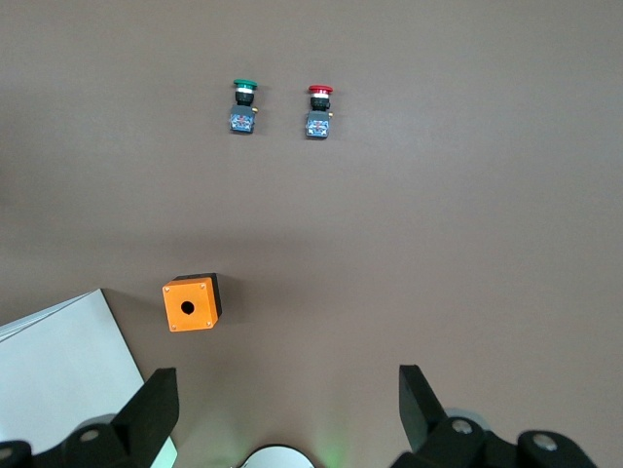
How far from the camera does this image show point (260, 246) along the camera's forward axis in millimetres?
653

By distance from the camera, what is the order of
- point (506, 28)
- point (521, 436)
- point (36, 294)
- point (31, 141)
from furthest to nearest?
point (36, 294), point (31, 141), point (506, 28), point (521, 436)

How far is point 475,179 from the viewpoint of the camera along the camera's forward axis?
0.628 m

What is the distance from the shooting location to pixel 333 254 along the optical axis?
0.654 metres

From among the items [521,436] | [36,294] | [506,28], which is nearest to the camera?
[521,436]

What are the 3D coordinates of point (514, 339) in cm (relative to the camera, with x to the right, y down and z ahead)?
(36.2, 18.8, 67.4)

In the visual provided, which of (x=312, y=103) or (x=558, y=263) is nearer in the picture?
(x=312, y=103)

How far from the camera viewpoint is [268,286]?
2.182ft

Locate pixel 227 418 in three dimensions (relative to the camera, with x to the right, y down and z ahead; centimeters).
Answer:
(-16.4, 34.7, 71.1)

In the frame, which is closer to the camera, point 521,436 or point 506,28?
point 521,436

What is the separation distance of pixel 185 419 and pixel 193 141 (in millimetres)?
515

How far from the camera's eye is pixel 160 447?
131mm

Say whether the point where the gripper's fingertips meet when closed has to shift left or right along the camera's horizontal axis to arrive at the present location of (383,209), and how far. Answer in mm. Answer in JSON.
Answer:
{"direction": "right", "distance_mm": 128}

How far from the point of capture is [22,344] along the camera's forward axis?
470 millimetres

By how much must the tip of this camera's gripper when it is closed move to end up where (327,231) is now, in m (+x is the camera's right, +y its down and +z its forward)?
(0.034, -0.067, 0.483)

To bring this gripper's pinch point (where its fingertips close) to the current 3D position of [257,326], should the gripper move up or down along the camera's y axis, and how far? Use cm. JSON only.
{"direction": "down", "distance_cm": 10.3}

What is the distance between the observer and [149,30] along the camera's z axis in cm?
59.6

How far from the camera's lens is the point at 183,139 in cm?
62.5

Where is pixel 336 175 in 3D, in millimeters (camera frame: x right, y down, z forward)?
(38, -101, 631)

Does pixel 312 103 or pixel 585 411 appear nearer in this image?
pixel 312 103

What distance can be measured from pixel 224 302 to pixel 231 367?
125mm

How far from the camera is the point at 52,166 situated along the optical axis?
635 mm

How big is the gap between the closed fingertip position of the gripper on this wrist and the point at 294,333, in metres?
0.529

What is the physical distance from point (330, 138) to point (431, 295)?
323 mm

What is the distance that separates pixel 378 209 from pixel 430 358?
290 mm

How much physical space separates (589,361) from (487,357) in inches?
7.32

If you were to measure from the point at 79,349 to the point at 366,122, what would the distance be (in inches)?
22.35
